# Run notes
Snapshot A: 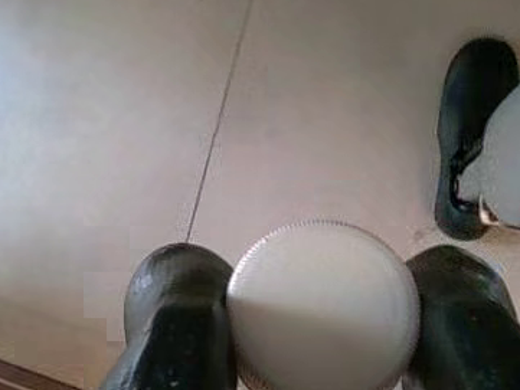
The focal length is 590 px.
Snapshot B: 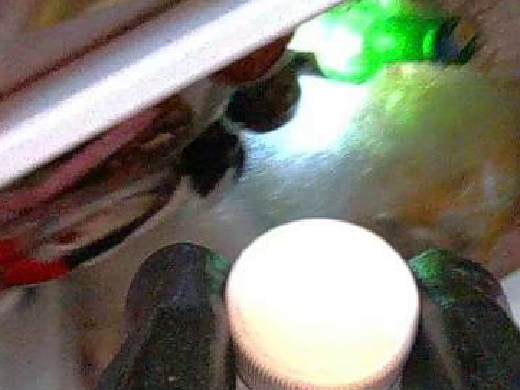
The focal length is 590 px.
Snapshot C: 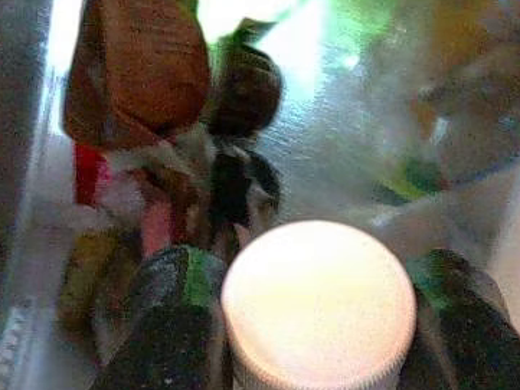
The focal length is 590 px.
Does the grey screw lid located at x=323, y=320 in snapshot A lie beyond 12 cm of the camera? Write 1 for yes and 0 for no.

0

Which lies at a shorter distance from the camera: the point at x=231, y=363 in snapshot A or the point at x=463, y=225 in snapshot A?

The point at x=231, y=363 in snapshot A.

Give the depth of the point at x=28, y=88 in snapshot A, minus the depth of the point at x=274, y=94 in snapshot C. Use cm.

28.3 cm.

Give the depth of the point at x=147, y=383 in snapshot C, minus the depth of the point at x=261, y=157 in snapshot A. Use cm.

-59.4 cm.

